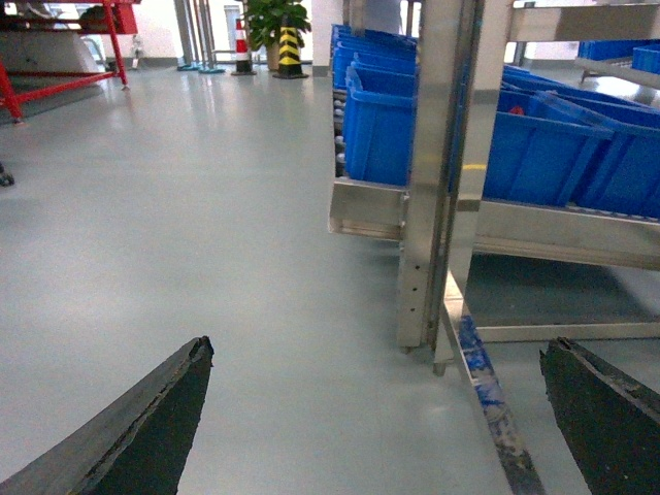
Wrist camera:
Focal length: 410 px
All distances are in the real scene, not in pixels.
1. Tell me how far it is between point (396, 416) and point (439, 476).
126 millimeters.
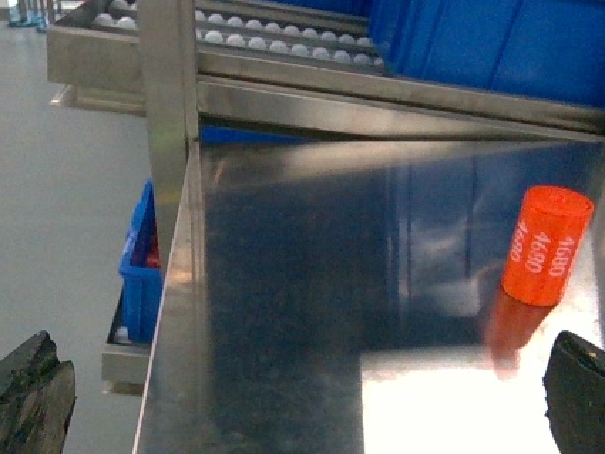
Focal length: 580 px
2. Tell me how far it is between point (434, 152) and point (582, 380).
659 millimeters.
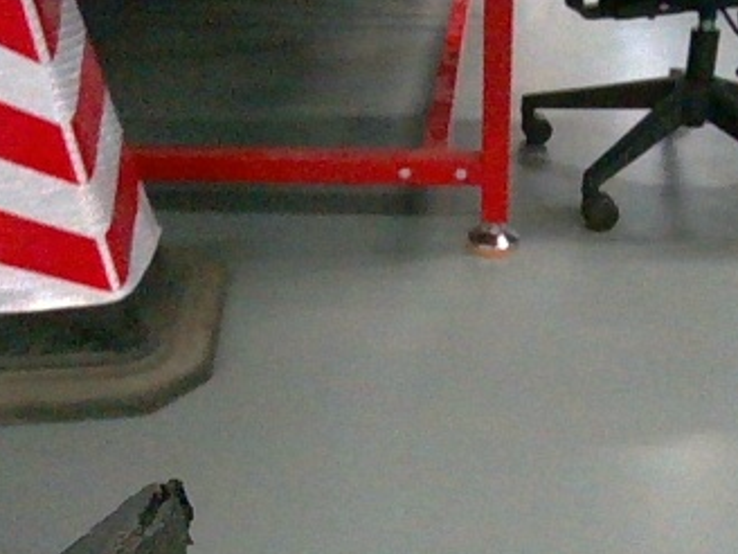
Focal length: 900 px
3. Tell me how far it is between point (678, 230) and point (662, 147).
363 millimeters.
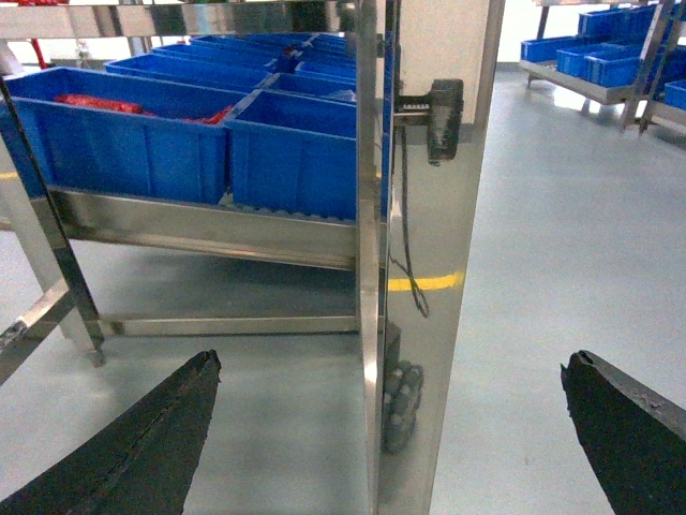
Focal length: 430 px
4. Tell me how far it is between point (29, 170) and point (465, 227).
789 millimeters.
